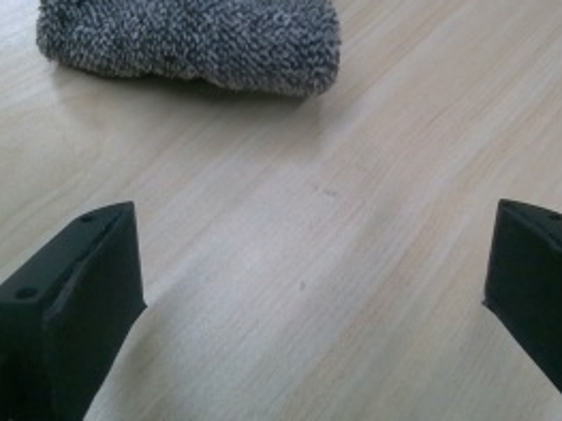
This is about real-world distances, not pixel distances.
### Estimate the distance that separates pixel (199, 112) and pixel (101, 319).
9 cm.

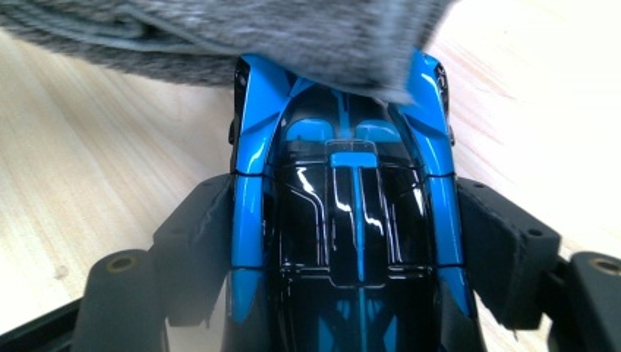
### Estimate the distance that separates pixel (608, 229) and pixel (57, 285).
28 cm.

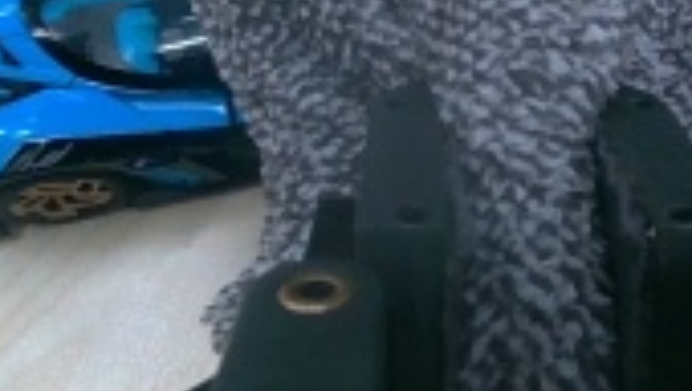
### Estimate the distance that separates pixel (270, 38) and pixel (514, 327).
5 cm.

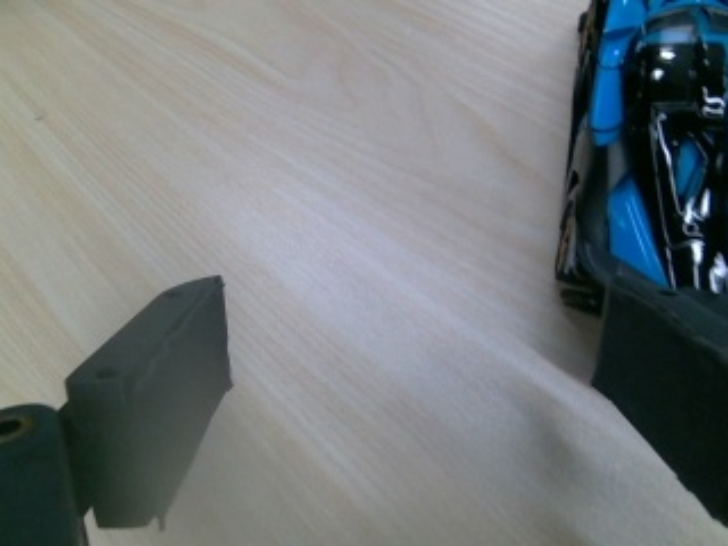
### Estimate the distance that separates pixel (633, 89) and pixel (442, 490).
12 cm.

